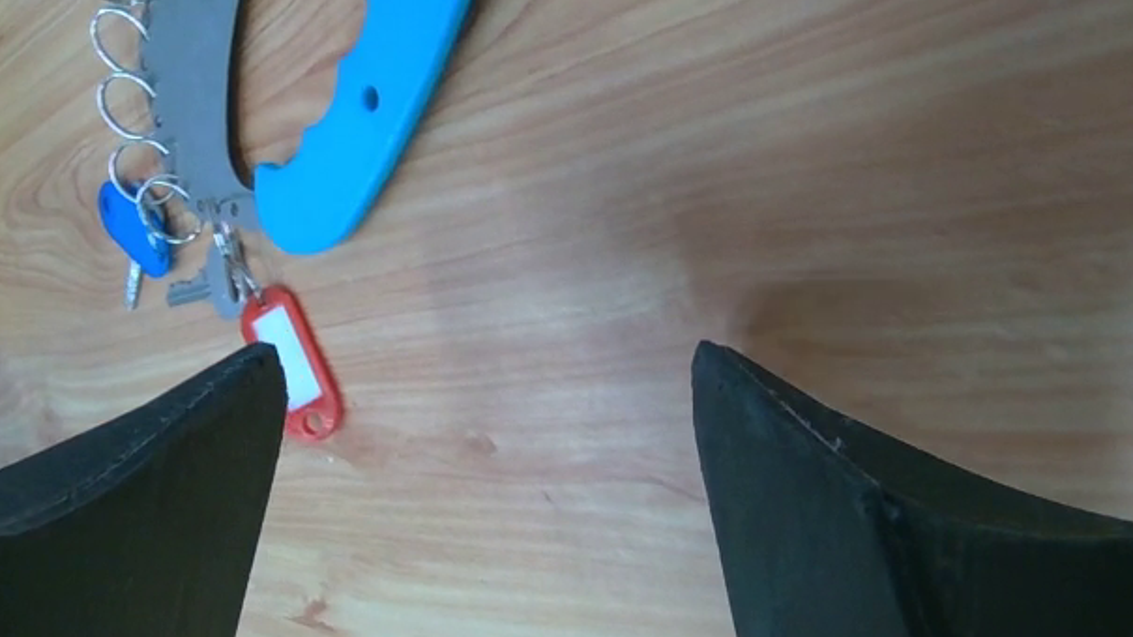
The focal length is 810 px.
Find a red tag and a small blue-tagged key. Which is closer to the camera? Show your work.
Red tag: at (274, 325), depth ≈ 24.2 cm
Small blue-tagged key: at (143, 242), depth ≈ 28.0 cm
Comparison: 24.2 < 28.0
Closer: red tag
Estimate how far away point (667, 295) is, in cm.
16.2
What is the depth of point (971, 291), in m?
0.128
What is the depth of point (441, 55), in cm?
17.5
